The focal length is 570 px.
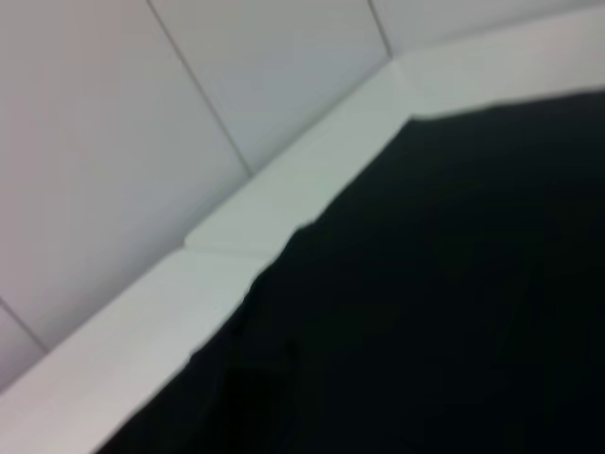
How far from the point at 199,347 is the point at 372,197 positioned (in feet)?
0.79

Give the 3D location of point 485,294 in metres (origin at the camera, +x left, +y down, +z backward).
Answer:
(-0.127, 0.047, -0.414)

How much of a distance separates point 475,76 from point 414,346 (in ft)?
1.72

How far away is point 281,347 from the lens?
47.2 cm

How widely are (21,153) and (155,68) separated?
0.708 feet

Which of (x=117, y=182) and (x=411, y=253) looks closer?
(x=411, y=253)

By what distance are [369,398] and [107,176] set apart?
547 mm

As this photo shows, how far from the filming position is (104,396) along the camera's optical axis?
0.55m

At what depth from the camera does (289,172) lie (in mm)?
821

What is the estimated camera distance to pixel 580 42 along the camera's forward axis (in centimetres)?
73.6

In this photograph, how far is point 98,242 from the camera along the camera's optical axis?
79.2 centimetres

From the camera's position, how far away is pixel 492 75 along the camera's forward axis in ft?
2.55

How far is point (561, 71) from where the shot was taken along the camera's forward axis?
687mm

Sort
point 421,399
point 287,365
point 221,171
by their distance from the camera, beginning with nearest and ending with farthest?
1. point 421,399
2. point 287,365
3. point 221,171

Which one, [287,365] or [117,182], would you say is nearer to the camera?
[287,365]

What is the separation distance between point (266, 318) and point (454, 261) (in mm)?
174

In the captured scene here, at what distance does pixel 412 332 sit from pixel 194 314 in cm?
26.8

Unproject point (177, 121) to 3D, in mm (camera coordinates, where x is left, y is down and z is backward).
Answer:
(192, -158, -844)

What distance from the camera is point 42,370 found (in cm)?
65.8

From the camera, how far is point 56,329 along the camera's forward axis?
2.523 ft

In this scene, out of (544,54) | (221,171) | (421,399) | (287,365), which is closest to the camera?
(421,399)

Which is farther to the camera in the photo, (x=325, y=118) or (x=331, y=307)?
(x=325, y=118)

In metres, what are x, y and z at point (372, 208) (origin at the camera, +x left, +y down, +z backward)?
(-0.068, -0.021, -0.601)
